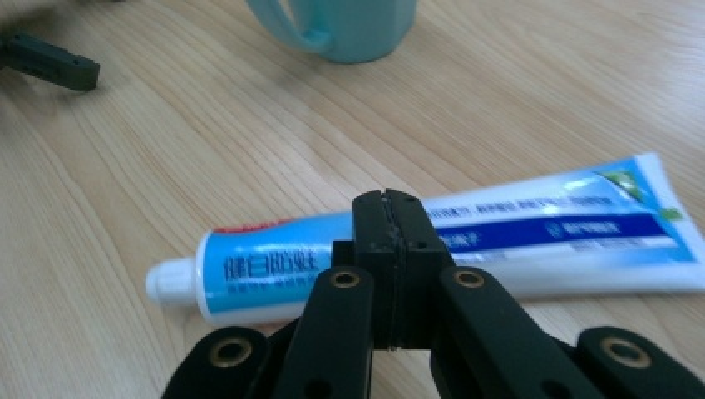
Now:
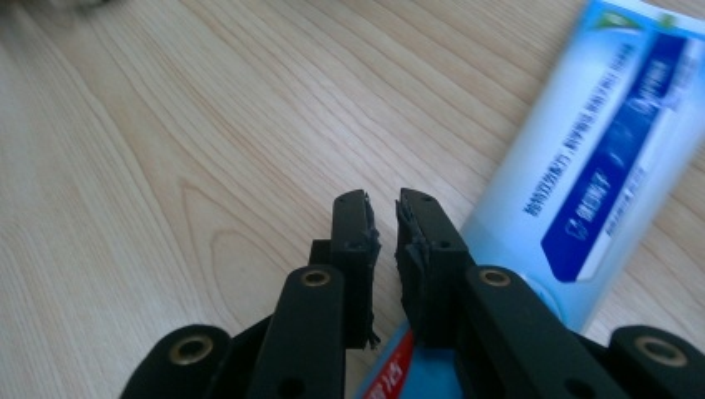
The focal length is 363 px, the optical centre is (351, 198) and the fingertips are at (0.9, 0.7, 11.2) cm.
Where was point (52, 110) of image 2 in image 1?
[31, 194]
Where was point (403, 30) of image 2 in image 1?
[353, 127]
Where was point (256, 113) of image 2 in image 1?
[225, 200]
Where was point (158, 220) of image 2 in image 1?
[133, 301]
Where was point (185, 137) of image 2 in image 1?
[160, 221]
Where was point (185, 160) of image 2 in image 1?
[160, 244]
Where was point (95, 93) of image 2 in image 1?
[75, 179]
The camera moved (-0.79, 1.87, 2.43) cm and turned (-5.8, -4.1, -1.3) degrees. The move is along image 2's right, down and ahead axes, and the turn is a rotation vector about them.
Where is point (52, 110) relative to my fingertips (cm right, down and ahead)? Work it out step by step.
In image 1: (31, 194)
Lens distortion: small
Without the rotation = (31, 194) rotated by (5.8, 4.1, 1.3) degrees = (73, 152)
Disparity in y = 152 - 110 = 42 px
Pixels from centre = 152 - 198 = -46 px
Depth = (focal length * move down - pixels from centre * move ahead) / disparity = (363 * 1.87 - (-46) * 2.43) / 42 = (678.81 - (-111.78)) / 42 = 790.59 / 42 = 18.8 cm
Right of the camera ~ -15.7 cm
Down from the camera ~ -4.6 cm
From the fingertips = (right, down, depth) - fingertips = (-15.7, -4.6, 18.8) - (0.9, 0.7, 11.2) = (-16.6, -5.3, 7.6) cm
Is that point where the fingertips would close? no
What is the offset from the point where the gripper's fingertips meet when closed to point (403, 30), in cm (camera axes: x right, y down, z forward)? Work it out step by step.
In image 1: (353, 127)
Lens distortion: small
Without the rotation = (353, 127) rotated by (5.8, 4.1, 1.3) degrees = (382, 88)
Disparity in y = 88 - 30 = 58 px
Pixels from centre = 88 - 198 = -110 px
Depth = (focal length * move down - pixels from centre * move ahead) / disparity = (363 * 1.87 - (-110) * 2.43) / 58 = (678.81 - (-267.3)) / 58 = 946.11 / 58 = 16.3 cm
Right of the camera = (x - centre x) * depth / focal length = (403 - 351) * 16.3 / 363 = 2.3 cm
Down from the camera = (y - centre y) * depth / focal length = (30 - 198) * 16.3 / 363 = -7.5 cm
From the fingertips = (right, down, depth) - fingertips = (2.3, -7.5, 16.3) - (0.9, 0.7, 11.2) = (1.4, -8.2, 5.1) cm
Is that point where the fingertips would close? no
